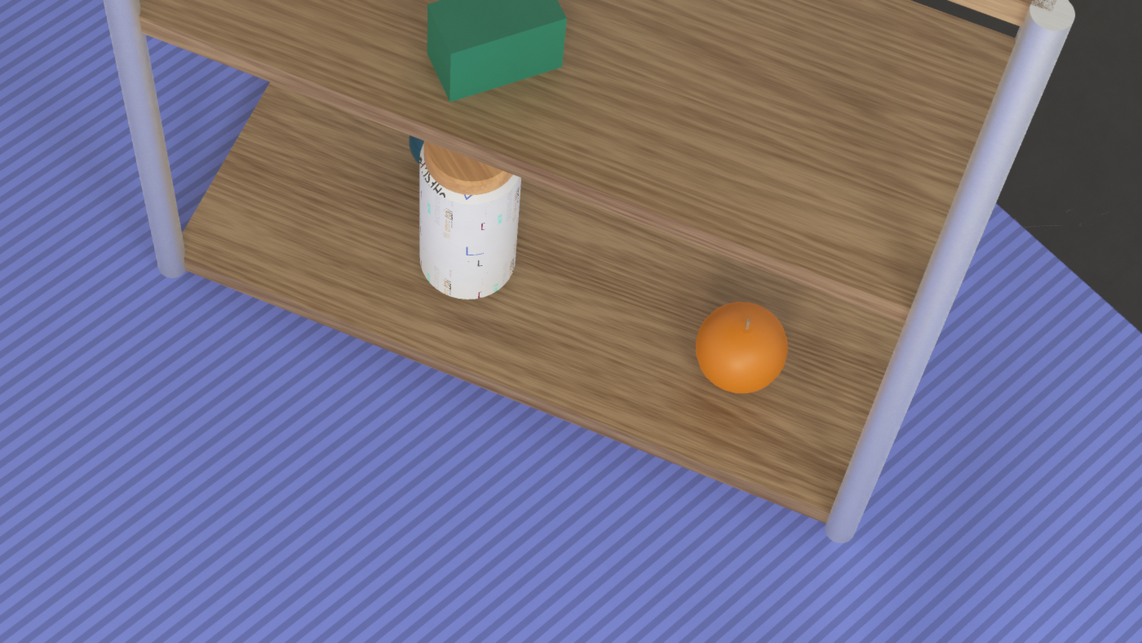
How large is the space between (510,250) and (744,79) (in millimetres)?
265

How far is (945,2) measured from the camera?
2863 mm

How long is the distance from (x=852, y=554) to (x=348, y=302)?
376 millimetres

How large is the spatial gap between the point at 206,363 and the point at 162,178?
0.474ft

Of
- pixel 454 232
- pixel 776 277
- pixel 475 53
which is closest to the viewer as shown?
pixel 475 53

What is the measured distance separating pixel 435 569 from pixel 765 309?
0.901ft

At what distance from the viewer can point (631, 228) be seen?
1.575 m

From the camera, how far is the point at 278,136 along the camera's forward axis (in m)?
1.593

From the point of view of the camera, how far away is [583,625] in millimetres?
1452

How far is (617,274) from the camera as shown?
1556 mm

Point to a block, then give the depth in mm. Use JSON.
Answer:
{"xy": [493, 42], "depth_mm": 1248}

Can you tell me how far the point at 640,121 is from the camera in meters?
1.284

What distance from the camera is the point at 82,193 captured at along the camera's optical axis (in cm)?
158.2

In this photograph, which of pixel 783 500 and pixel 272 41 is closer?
pixel 272 41

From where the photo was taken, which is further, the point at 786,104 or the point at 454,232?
the point at 454,232

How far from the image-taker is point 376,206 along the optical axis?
5.155 feet

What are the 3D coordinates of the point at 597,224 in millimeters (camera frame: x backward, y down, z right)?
(-1574, -67, 18)

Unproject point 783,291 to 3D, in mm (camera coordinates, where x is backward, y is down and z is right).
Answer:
(-1558, -20, 146)
